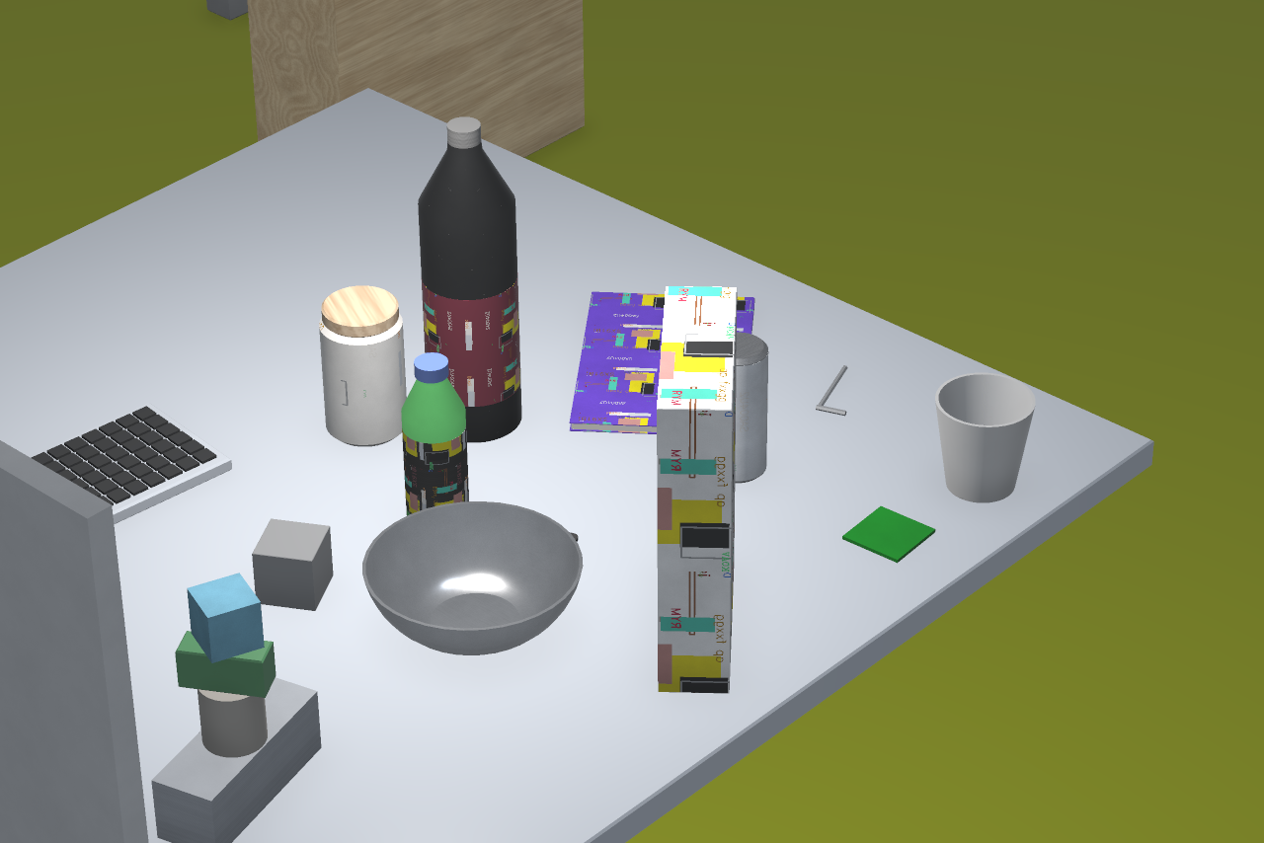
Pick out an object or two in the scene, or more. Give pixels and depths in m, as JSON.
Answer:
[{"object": "tile", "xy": [889, 534], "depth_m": 3.103}]

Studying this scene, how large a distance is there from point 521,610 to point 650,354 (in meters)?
0.419

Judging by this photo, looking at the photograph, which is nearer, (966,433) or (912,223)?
(966,433)

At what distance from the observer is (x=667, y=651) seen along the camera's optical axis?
2896mm

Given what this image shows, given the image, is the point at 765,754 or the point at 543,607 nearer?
the point at 543,607

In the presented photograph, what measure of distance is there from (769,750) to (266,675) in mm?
1362

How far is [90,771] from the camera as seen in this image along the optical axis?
230.5 centimetres

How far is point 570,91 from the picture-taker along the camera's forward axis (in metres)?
5.185

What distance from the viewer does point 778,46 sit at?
214.91 inches

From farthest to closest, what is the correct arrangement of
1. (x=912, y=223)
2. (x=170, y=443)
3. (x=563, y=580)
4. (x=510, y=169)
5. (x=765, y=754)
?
(x=912, y=223), (x=765, y=754), (x=510, y=169), (x=170, y=443), (x=563, y=580)

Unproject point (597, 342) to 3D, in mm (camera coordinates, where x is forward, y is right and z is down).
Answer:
(3364, -33, -77)

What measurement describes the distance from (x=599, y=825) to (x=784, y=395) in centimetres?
65.0

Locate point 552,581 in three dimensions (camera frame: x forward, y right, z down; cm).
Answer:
(301.1, -6.9, 13.9)

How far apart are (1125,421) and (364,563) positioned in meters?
1.822

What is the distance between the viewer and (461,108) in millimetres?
5011

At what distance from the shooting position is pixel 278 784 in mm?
2811

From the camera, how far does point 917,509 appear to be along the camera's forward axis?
3140 mm

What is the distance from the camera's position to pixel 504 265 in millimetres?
3148
